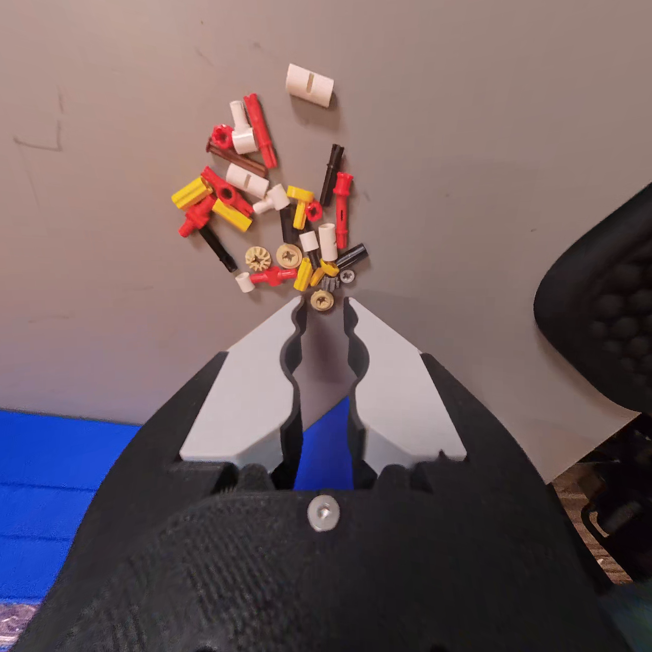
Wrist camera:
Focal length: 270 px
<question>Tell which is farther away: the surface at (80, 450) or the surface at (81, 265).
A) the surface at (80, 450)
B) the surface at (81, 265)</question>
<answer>A)</answer>
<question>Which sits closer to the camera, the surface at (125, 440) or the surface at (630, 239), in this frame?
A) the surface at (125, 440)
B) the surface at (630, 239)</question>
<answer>B)</answer>
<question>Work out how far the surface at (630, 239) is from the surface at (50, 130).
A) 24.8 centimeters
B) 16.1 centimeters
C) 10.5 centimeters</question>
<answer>A)</answer>
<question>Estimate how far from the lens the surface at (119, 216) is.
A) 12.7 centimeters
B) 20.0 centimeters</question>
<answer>A)</answer>
